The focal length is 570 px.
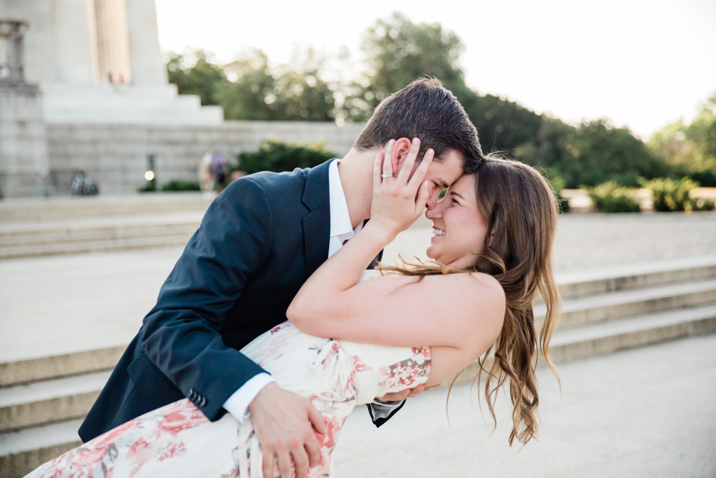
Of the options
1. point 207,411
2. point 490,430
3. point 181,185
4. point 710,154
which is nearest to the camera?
point 207,411

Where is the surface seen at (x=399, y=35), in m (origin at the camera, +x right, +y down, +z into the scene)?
(3.43, -16.62, 46.34)

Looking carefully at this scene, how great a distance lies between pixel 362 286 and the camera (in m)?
1.96

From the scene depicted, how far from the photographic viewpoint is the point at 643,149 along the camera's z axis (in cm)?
3562

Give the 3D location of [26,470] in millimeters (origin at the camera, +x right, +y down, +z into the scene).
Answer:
(-2040, 1426, 3484)

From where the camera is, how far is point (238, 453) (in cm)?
173

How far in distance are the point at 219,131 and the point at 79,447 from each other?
25528mm

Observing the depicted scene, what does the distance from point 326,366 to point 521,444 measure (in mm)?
2750

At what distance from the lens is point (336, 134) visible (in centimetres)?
2920

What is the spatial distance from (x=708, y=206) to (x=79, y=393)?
22.7 meters

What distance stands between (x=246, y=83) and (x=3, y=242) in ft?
120

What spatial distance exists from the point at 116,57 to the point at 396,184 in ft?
99.7

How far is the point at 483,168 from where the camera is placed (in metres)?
2.43

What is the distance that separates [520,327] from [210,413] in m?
1.42

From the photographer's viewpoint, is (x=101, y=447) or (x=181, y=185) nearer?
(x=101, y=447)

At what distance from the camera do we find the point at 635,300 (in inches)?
276

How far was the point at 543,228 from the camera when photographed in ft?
7.75

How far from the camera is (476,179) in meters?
2.43

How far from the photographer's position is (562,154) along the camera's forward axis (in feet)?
121

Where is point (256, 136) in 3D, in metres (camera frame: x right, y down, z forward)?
(-4.78, -4.81, 26.73)

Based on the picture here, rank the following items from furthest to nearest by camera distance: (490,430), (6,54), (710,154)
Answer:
(710,154) → (6,54) → (490,430)
